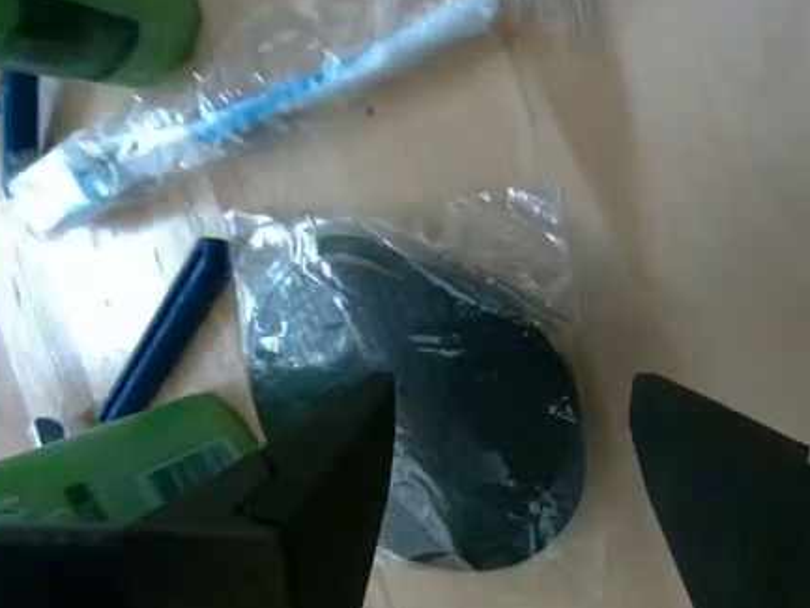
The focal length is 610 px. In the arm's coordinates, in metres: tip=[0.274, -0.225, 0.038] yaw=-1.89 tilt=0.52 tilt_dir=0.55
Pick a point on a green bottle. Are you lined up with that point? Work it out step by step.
Green bottle: pixel (60, 15)
Spot straight below the gripper: (546, 392)
Gap right in the image ≈ -0.104 m
Gap up in the image ≈ 0.086 m
Image right, in the arm's axes = (cos(yaw), sin(yaw)) = (cos(-1.89), sin(-1.89)) = (-0.314, -0.949)
Image up, in the arm's axes = (-sin(yaw), cos(yaw)) = (0.949, -0.314)
Move = gap right × image right + gap up × image up = -0.104 × (-0.314, -0.949) + 0.086 × (0.949, -0.314) = (0.114, 0.072) m
Goal = tip + move = (0.274, -0.225) + (0.114, 0.072) = (0.388, -0.153) m
Distance to move = √(0.114² + 0.072²) = 0.135 m
Lined up (within 0.02 m)? 0.135 ≥ 0.02, so no
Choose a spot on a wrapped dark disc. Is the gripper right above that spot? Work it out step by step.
Wrapped dark disc: pixel (451, 412)
Spot straight below the gripper: (546, 392)
Gap right in the image ≈ -0.021 m
Gap up in the image ≈ -0.006 m
Image right, in the arm's axes = (cos(yaw), sin(yaw)) = (cos(-1.89), sin(-1.89)) = (-0.314, -0.949)
Image up, in the arm's axes = (-sin(yaw), cos(yaw)) = (0.949, -0.314)
Move = gap right × image right + gap up × image up = -0.021 × (-0.314, -0.949) + (-0.006) × (0.949, -0.314) = (0.001, 0.022) m
Goal = tip + move = (0.274, -0.225) + (0.001, 0.022) = (0.275, -0.203) m
Distance to move = √(0.001² + 0.022²) = 0.022 m
Lined up (within 0.02 m)? 0.022 ≥ 0.02, so no
